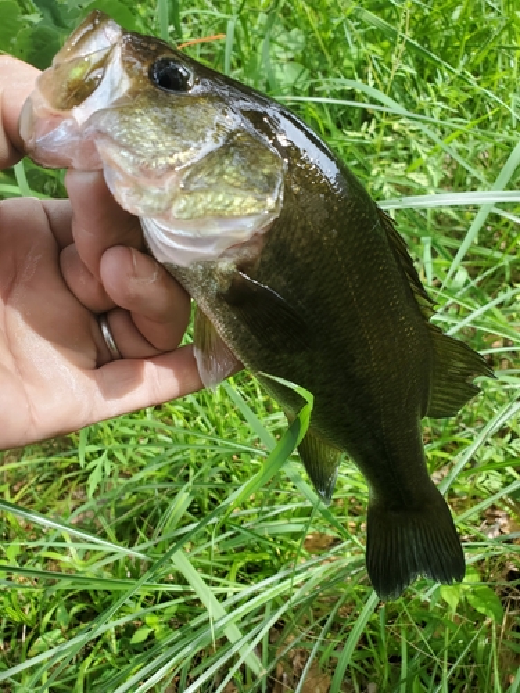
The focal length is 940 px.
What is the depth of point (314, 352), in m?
0.336
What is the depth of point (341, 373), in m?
0.340
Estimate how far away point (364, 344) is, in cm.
33.7
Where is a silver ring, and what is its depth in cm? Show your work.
Location: (108, 337)
Edge pixels: (100, 315), (117, 359)
Size in pixels = √((117 − 100)² + (359 − 315)²) = 47 px
True size ≈ 1.9 cm
Distance = focal length × true size ÷ size in pixels = 940 × 1.9 ÷ 47 = 38.0 cm
